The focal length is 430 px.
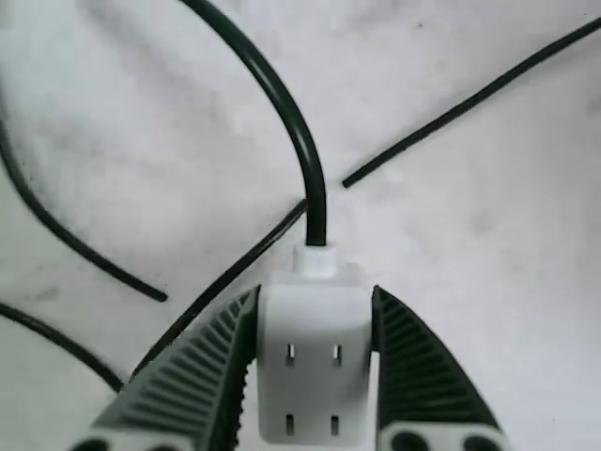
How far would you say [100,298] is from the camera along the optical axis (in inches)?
7.17

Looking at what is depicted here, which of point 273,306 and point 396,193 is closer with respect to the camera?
point 273,306

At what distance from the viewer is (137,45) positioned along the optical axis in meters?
0.14

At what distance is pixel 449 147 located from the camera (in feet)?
0.48

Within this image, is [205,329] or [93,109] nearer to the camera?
[205,329]

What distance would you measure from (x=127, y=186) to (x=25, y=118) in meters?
0.04

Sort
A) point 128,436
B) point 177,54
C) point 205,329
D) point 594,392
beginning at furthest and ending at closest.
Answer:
point 594,392, point 177,54, point 205,329, point 128,436

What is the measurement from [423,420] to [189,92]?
12.6 centimetres

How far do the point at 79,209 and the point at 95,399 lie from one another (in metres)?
0.10

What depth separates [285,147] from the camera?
0.523ft

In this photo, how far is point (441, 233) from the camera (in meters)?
0.17

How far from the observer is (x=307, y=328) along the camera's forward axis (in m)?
0.11

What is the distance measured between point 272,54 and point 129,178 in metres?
0.07

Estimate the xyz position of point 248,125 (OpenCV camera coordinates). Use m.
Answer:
(-0.017, -0.036, 0.156)

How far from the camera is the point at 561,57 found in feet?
0.44

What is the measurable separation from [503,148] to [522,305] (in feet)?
0.23

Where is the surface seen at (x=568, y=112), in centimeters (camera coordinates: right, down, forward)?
(9.1, -3.6, 14.2)

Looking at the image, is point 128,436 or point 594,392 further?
point 594,392

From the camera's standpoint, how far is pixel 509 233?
6.42 inches

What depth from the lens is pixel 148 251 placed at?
0.569 feet

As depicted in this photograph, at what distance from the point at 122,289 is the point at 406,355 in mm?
129

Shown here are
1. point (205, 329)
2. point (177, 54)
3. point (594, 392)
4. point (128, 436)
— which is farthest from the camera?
point (594, 392)

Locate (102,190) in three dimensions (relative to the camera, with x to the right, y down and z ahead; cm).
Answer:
(-7.4, -1.2, 16.5)
